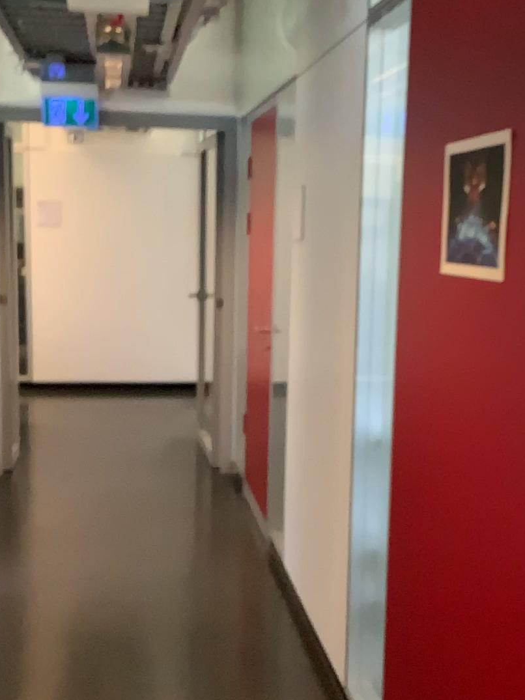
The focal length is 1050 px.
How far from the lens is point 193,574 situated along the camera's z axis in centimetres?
468

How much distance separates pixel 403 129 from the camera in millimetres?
2651

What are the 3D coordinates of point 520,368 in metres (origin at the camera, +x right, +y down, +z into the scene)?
(0.47, 0.04, 1.91)

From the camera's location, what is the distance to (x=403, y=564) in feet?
8.56

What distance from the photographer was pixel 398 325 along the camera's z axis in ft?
8.52

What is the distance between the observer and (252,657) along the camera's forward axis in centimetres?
380

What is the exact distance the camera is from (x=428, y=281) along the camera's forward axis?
2.42m

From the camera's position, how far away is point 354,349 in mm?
3212

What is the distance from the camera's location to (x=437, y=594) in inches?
93.4

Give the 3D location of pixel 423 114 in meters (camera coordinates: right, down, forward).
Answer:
(0.37, -0.55, 2.45)

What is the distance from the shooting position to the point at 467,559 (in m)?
2.19

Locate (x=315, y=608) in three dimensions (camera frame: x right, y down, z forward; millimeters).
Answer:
(180, 877, 3537)
